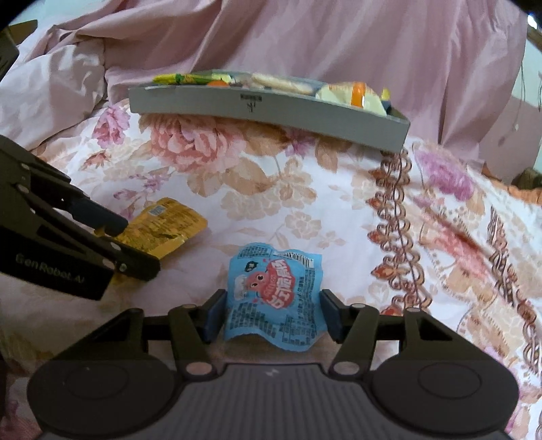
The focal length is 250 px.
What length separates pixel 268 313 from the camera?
117 mm

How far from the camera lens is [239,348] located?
13.4cm

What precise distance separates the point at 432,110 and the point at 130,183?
2.164 ft

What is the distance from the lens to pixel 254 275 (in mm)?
137

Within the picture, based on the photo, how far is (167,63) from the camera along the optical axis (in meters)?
0.403

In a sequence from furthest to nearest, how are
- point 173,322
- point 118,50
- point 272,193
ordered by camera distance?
point 118,50 → point 272,193 → point 173,322

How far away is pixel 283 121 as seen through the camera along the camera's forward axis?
23.9 centimetres

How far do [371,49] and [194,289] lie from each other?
549 mm

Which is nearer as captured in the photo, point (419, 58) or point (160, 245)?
point (160, 245)

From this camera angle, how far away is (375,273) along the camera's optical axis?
7.49 inches

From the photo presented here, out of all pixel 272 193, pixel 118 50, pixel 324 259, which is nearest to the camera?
pixel 324 259

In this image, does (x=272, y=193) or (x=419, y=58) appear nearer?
(x=272, y=193)

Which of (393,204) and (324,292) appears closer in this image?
(324,292)

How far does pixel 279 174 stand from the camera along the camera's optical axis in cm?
28.0

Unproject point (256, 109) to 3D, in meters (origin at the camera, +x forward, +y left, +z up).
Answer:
(0.235, 0.017, 0.129)

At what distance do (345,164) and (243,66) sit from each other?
398 mm

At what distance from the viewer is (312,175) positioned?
0.278 meters

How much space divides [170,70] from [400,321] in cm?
56.5

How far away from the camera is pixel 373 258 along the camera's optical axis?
0.670 feet

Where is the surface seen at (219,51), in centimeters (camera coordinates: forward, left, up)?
(43.8, 12.0, 40.9)

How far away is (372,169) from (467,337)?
0.651 ft

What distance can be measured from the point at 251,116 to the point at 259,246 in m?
0.156

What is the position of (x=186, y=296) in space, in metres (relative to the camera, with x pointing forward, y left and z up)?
(0.159, 0.059, -0.042)
